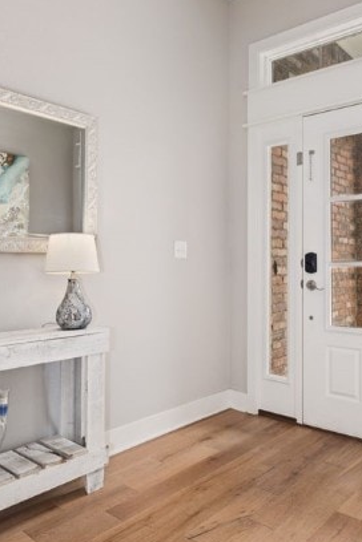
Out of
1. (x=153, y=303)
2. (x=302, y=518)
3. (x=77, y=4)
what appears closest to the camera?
(x=302, y=518)

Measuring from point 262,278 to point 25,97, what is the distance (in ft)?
6.60

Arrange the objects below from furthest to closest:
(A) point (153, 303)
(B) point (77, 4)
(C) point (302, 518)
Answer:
(A) point (153, 303) > (B) point (77, 4) > (C) point (302, 518)

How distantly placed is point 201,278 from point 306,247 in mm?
810

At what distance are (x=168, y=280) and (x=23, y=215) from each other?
45.0 inches

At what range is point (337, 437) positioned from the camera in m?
3.07

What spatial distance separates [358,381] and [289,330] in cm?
59

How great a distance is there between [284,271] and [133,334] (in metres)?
1.17

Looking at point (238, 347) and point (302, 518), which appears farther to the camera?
point (238, 347)

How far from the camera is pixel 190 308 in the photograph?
345 cm

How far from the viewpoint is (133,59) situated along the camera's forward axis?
9.76 ft

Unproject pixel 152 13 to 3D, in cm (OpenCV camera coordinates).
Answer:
(-19, -173, 307)

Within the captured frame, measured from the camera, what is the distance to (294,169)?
10.7ft

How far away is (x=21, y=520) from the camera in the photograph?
224cm

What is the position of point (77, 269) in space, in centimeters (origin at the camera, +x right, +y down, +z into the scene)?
(-48, -2, 232)

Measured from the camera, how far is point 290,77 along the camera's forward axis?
328 cm

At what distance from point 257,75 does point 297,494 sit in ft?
9.19

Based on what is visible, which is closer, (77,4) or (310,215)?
(77,4)

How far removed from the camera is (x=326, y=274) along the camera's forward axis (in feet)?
10.3

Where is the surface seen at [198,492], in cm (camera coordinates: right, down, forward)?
(10, 108, 243)

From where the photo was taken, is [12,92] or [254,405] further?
[254,405]

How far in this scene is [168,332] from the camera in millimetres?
3283

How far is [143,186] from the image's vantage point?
10.1 feet
